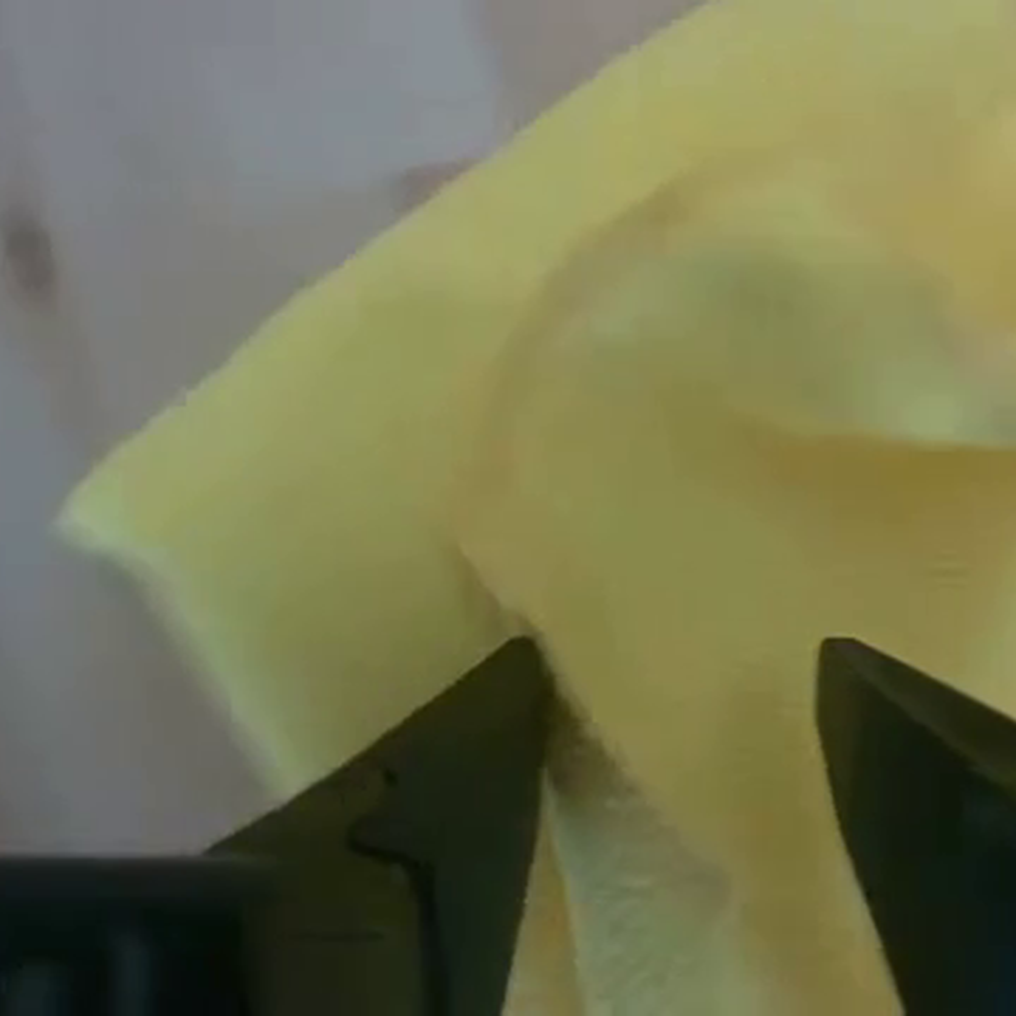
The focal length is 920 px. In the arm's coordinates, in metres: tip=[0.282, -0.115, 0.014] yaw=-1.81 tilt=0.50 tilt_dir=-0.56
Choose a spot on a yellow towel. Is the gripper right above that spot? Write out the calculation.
Yellow towel: pixel (766, 382)
Where the gripper would land: (668, 666)
Gap right in the picture ≈ 0.014 m
Gap up in the picture ≈ 0.037 m
Picture right, in the arm's axes = (cos(yaw), sin(yaw)) = (cos(-1.81), sin(-1.81)) = (-0.237, -0.972)
Picture up, in the arm's axes = (-sin(yaw), cos(yaw)) = (0.972, -0.237)
Move = gap right * picture right + gap up * picture up = 0.014 * (-0.237, -0.972) + 0.037 * (0.972, -0.237) = (0.033, -0.022) m
New position = tip + move = (0.282, -0.115) + (0.033, -0.022) = (0.315, -0.137) m
Distance to move = sqrt(0.033^2 + (-0.022)^2) = 0.040 m
Lined up (within 0.02 m)? 0.040 >= 0.02, so no
